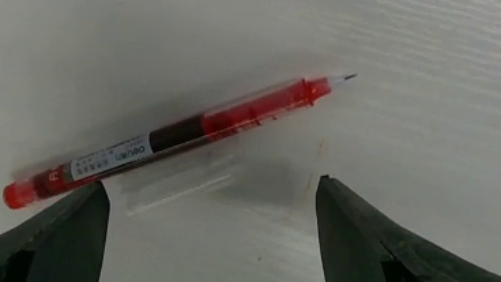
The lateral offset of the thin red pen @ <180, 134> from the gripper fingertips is 1.0 cm left.
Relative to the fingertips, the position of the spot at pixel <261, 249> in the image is lower.
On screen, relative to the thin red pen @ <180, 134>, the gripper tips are lower.
